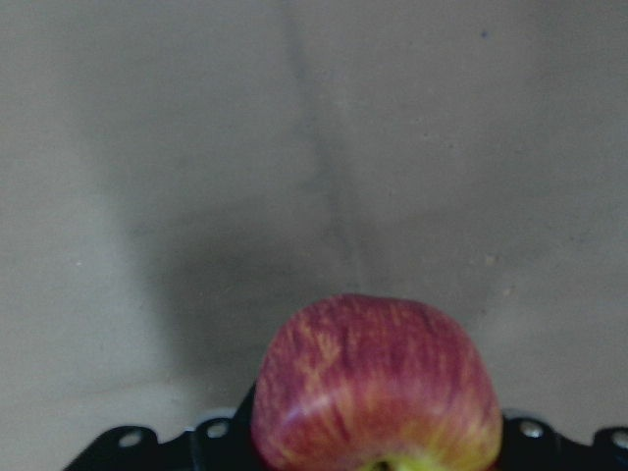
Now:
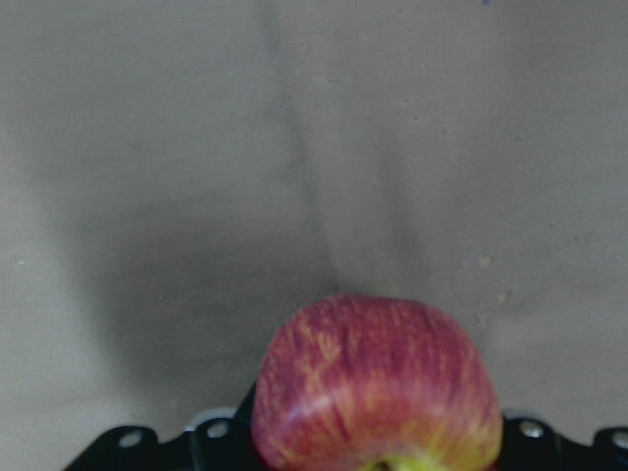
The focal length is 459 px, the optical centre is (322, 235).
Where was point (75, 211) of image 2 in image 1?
[127, 218]
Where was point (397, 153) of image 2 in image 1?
[410, 165]
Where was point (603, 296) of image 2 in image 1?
[598, 291]
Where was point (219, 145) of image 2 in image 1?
[253, 160]
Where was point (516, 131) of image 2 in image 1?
[515, 145]
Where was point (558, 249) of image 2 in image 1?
[555, 249]
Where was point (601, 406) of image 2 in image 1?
[600, 393]
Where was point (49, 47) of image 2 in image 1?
[108, 78]
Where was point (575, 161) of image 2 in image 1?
[568, 170]
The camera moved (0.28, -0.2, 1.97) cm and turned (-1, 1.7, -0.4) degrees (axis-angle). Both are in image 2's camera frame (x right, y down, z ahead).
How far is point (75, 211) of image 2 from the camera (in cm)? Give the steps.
Same point in image 1: (127, 218)
Lens distortion: small
Corrected for the turn = (127, 218) rotated by (1, -1.7, 0.4) degrees = (111, 208)
Disparity in x = 111 - 75 = 36 px
Pixels from centre = 111 - 322 = -211 px
Depth = (focal length · move right - pixels from centre · move ahead) / disparity = (459 · 0.28 - (-211) · 1.97) / 36 = (128.52 - (-415.67)) / 36 = 544.19 / 36 = 15.1 cm
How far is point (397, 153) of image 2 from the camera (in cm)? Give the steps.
Same point in image 1: (410, 165)
Lens distortion: small
Corrected for the turn = (410, 165) rotated by (1, -1.7, 0.4) degrees = (397, 158)
Disparity in y = 158 - 153 = 5 px, too small to triangulate
Depth ≈ 14.1 cm
